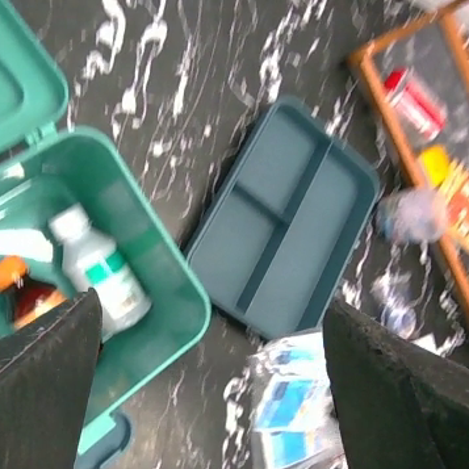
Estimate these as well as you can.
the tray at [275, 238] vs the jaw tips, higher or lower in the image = Higher
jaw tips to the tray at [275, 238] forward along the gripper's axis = 0.250 m
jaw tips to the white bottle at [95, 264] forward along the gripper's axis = 0.155 m
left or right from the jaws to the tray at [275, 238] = Right
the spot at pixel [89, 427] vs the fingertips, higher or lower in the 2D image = Lower
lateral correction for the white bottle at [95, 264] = Left
